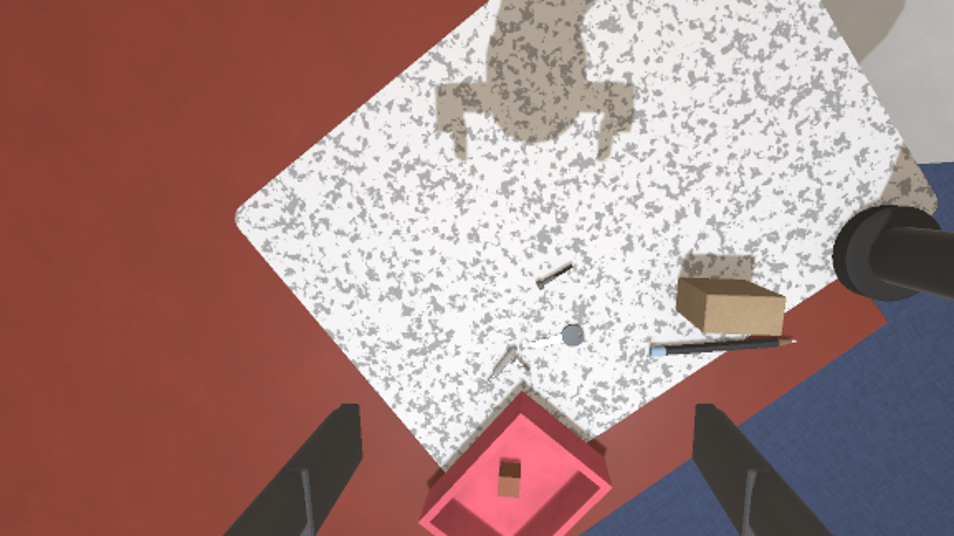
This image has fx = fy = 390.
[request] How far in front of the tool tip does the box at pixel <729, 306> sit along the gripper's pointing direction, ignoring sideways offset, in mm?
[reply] That'd be 201 millimeters.
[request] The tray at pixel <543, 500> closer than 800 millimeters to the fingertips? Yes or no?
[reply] yes
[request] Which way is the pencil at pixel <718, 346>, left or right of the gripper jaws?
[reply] Right, that's it.
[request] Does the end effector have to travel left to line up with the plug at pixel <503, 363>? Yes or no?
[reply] yes
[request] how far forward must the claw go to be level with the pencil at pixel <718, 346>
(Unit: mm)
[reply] Around 257 millimeters forward.
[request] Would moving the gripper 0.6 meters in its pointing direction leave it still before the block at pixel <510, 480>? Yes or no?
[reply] no
